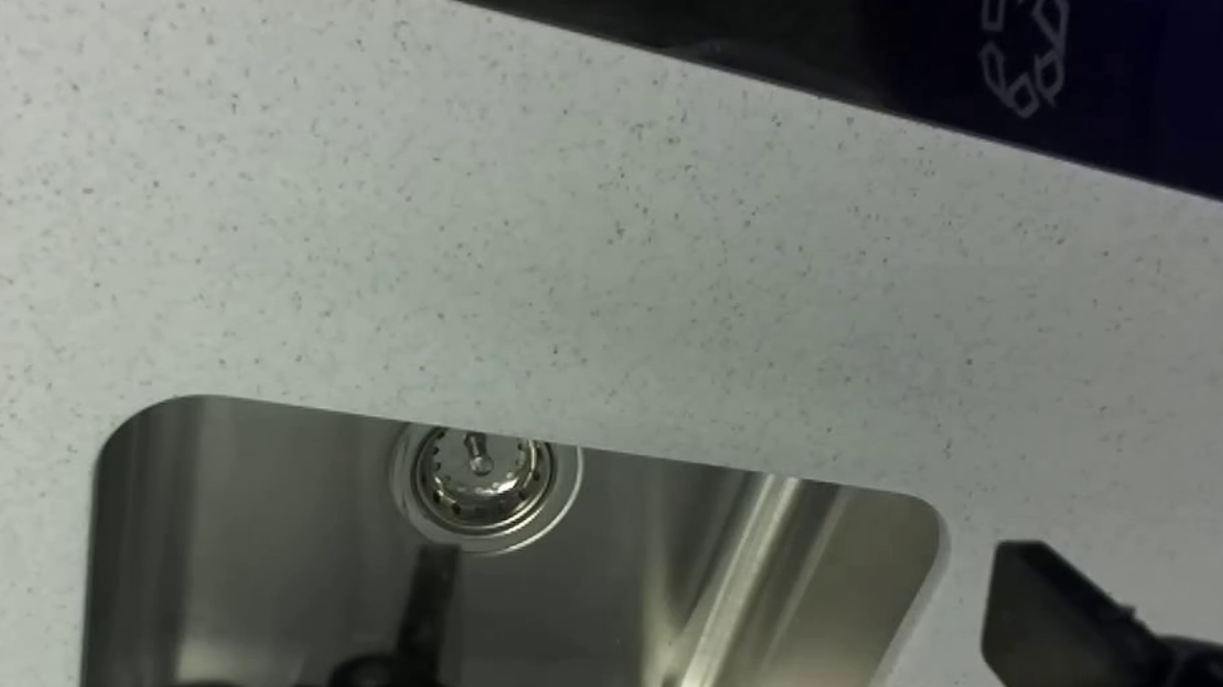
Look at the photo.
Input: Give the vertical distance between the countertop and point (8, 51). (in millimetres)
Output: Approx. 0 millimeters.
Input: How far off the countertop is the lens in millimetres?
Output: Approx. 342 millimeters.
